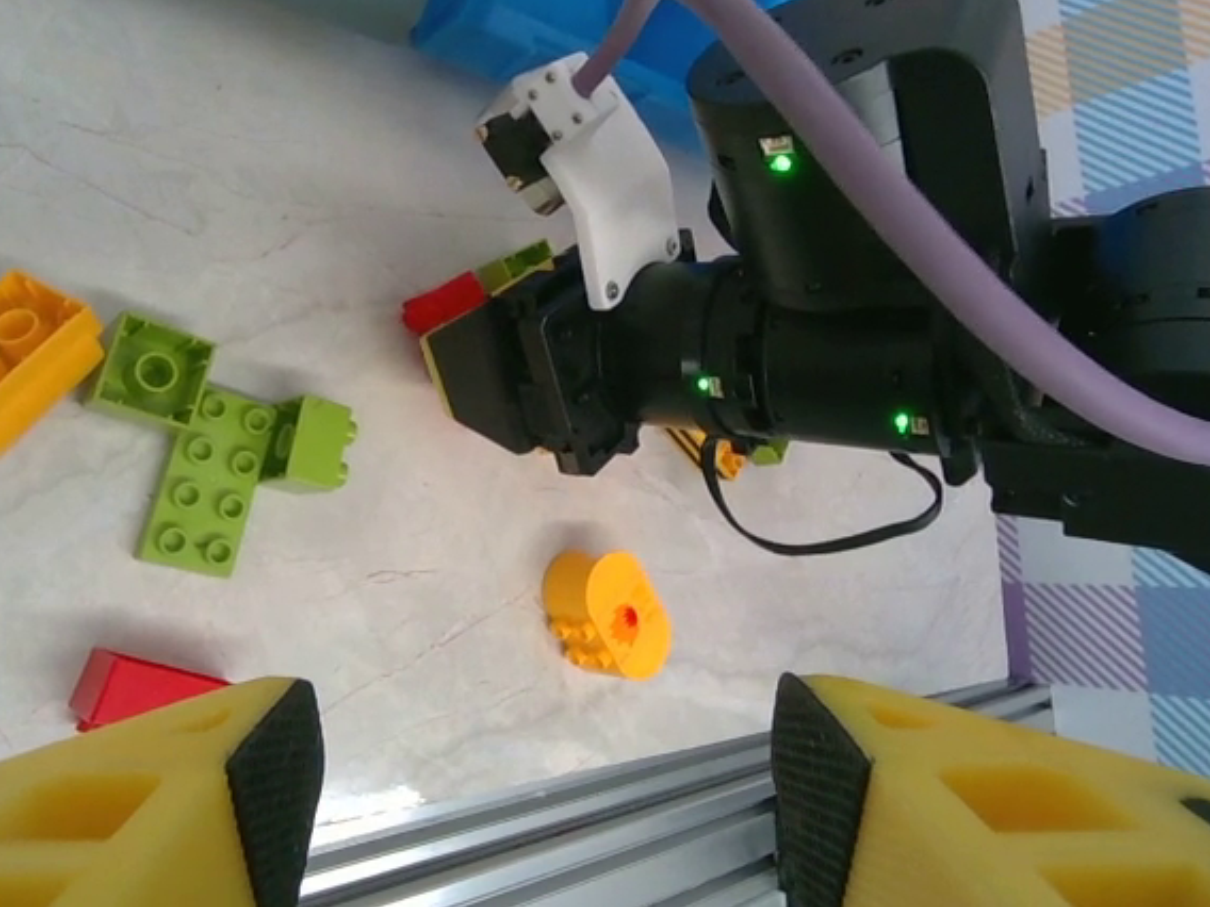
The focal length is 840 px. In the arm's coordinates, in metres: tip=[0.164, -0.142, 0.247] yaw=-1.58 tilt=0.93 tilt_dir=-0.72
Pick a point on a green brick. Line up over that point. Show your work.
Green brick: at (152, 377)
Going straight down, the gripper lands at: (66, 625)
Offset right in the picture ≈ 0.015 m
Offset up in the picture ≈ 0.081 m
Picture right, in the arm's axes = (cos(yaw), sin(yaw)) = (cos(-1.58), sin(-1.58)) = (-0.009, -1.000)
Picture up, in the arm's axes = (-sin(yaw), cos(yaw)) = (1.000, -0.009)
Move = offset right × picture right + offset up × picture up = 0.015 × (-0.009, -1.000) + 0.081 × (1.000, -0.009) = (0.081, -0.016) m
Target = tip + move = (0.164, -0.142) + (0.081, -0.016) = (0.245, -0.158) m
Distance to move = √(0.081² + (-0.016)²) = 0.083 m
Lined up before the move (within 0.02 m)? 0.083 ≥ 0.02, so no
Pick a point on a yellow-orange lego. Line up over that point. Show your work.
Yellow-orange lego: at (20, 348)
Going straight down, the gripper lands at: (66, 625)
Offset right in the picture ≈ -0.026 m
Offset up in the picture ≈ 0.082 m
Picture right, in the arm's axes = (cos(yaw), sin(yaw)) = (cos(-1.58), sin(-1.58)) = (-0.009, -1.000)
Picture up, in the arm's axes = (-sin(yaw), cos(yaw)) = (1.000, -0.009)
Move = offset right × picture right + offset up × picture up = -0.026 × (-0.009, -1.000) + 0.082 × (1.000, -0.009) = (0.082, 0.025) m
Target = tip + move = (0.164, -0.142) + (0.082, 0.025) = (0.246, -0.117) m
Distance to move = √(0.082² + 0.025²) = 0.086 m
Lined up before the move (within 0.02 m)? 0.086 ≥ 0.02, so no
